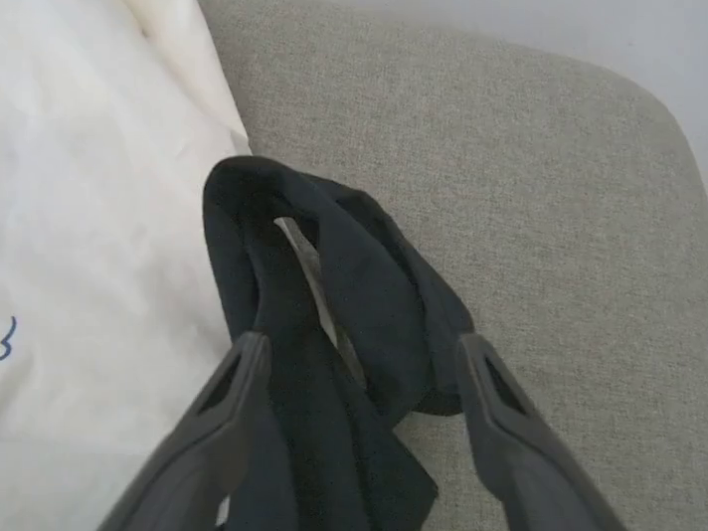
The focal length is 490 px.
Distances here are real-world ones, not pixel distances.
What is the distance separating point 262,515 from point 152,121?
183 millimetres

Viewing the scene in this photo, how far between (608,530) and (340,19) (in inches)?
13.09

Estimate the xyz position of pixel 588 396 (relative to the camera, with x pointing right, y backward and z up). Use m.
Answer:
(0.109, -0.222, -0.061)

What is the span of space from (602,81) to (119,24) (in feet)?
1.048

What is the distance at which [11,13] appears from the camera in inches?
9.16

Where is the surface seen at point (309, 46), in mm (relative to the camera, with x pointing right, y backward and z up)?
(-27, -301, 133)

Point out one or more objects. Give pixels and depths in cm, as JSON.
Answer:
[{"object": "bunched sleeve", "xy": [326, 256], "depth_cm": 18.9}]

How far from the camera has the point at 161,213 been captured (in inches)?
8.73

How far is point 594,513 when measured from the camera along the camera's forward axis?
2.46 inches

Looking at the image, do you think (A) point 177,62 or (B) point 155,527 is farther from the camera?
(A) point 177,62

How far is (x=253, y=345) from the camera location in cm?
10.1

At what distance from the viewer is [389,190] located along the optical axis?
0.830 ft

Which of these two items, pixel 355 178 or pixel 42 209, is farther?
pixel 355 178

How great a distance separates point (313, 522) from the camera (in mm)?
161

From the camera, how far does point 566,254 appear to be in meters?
0.259

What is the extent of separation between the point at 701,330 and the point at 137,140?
0.311m

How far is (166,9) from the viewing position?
24.1 centimetres

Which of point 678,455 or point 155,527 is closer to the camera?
point 155,527
